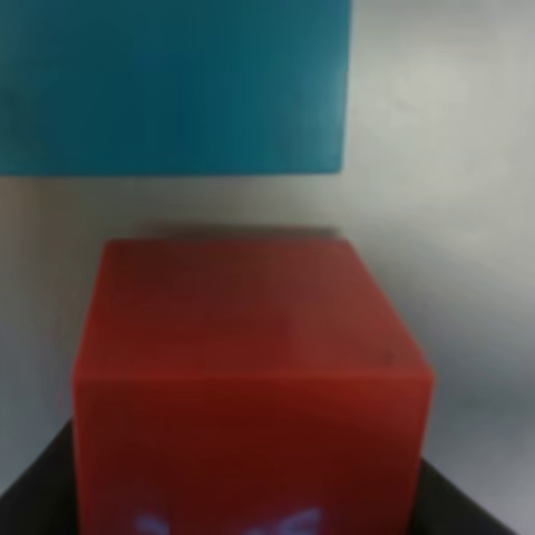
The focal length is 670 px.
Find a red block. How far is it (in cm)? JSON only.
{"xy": [249, 380], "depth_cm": 7.7}
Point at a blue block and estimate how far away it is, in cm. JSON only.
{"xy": [161, 85], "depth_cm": 7.3}
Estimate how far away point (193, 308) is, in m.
0.089
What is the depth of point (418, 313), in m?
0.125
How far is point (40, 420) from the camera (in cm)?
12.6
